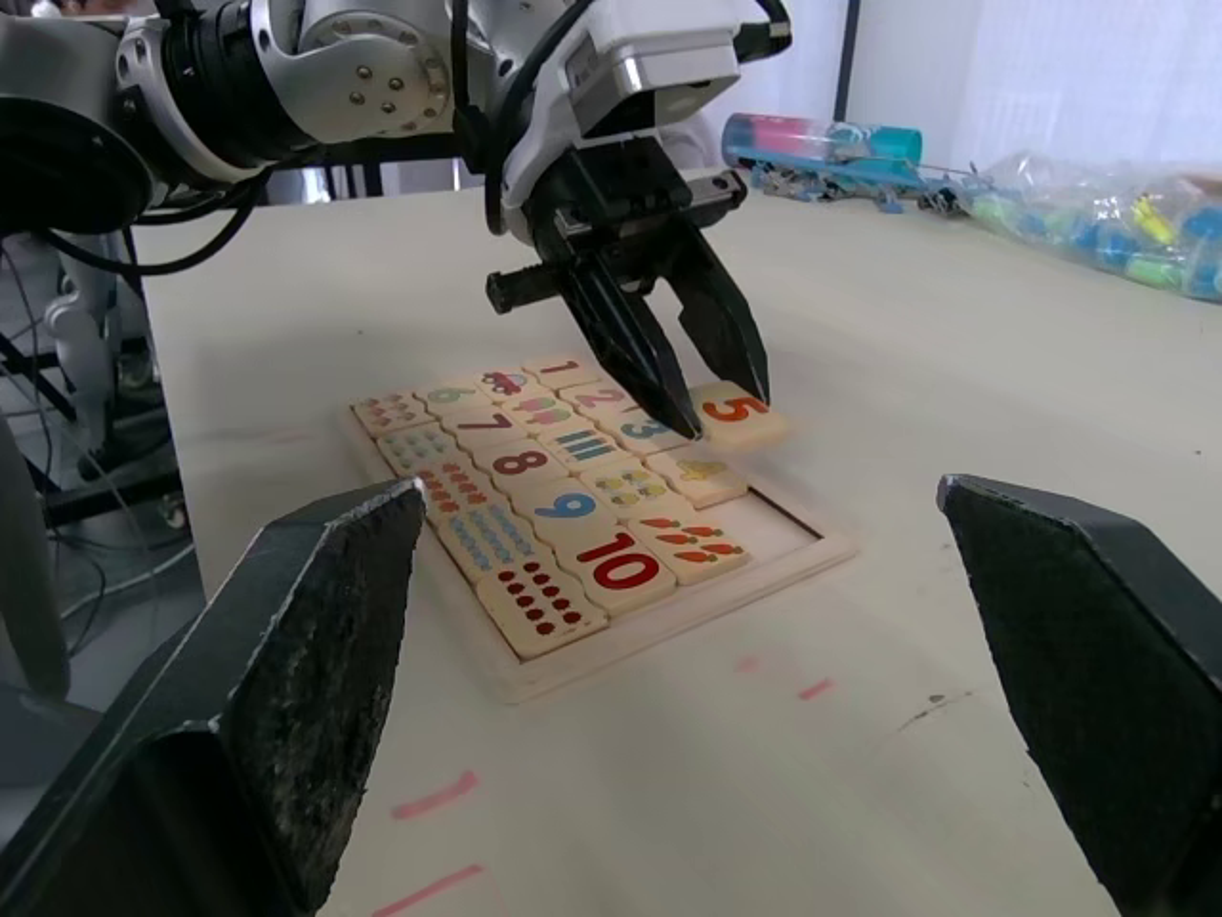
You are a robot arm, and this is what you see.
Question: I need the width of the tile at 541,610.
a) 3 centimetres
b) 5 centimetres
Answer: a

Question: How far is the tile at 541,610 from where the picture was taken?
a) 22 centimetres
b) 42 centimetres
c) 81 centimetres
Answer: a

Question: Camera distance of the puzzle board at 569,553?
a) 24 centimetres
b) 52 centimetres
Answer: a

